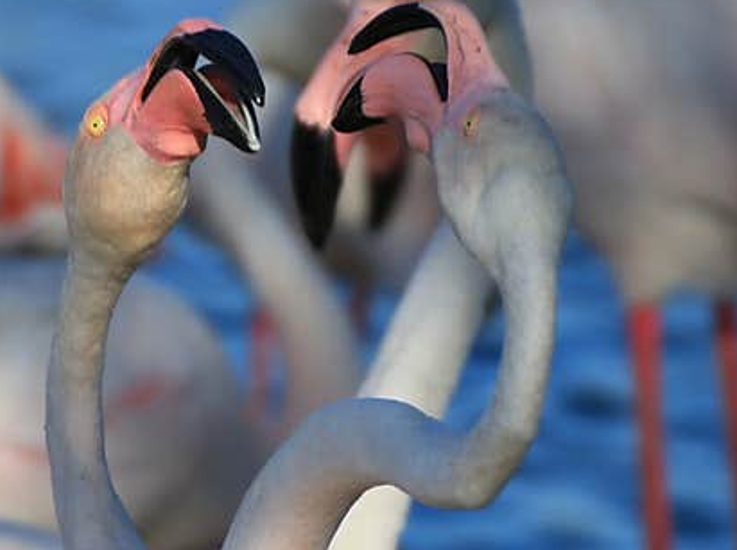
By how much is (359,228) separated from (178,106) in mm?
5485

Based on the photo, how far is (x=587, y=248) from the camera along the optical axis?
12861 mm

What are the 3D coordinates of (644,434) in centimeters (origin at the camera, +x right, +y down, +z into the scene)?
(49, 28, 990)

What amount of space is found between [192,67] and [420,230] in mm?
5783

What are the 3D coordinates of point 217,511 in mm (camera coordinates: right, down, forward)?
(-238, 374, 8814)

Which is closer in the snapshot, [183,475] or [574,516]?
[183,475]

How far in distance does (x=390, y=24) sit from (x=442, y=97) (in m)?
0.18

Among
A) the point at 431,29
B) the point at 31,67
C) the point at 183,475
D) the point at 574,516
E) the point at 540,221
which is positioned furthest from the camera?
the point at 31,67

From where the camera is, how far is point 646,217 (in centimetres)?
996

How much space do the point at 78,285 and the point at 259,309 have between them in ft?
20.2

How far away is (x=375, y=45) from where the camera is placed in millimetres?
5519

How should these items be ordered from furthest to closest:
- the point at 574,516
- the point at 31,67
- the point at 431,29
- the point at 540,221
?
the point at 31,67 > the point at 574,516 > the point at 431,29 > the point at 540,221

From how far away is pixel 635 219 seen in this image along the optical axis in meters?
9.98

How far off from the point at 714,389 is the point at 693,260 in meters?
1.59

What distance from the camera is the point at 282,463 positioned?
504 centimetres

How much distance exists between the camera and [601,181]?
997cm

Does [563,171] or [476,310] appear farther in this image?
[476,310]

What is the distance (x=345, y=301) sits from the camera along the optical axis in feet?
40.9

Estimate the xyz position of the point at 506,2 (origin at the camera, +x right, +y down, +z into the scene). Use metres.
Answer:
(0.17, -0.33, 6.76)

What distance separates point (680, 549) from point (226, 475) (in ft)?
5.47

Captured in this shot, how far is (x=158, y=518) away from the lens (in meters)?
8.64

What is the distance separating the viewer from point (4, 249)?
10.5 metres
